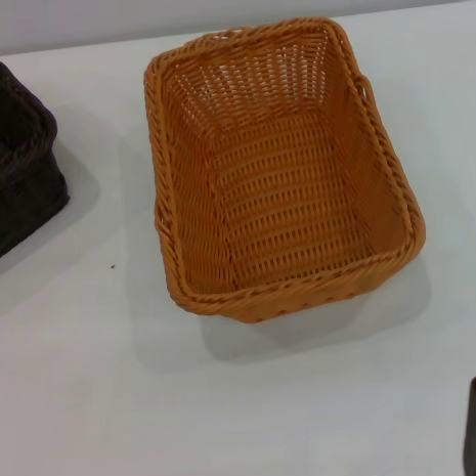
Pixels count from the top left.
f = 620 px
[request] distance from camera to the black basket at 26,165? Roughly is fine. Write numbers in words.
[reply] Fifty-three centimetres
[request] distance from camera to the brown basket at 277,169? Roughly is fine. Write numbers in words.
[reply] Sixty centimetres
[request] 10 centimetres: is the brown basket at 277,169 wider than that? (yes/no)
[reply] Yes
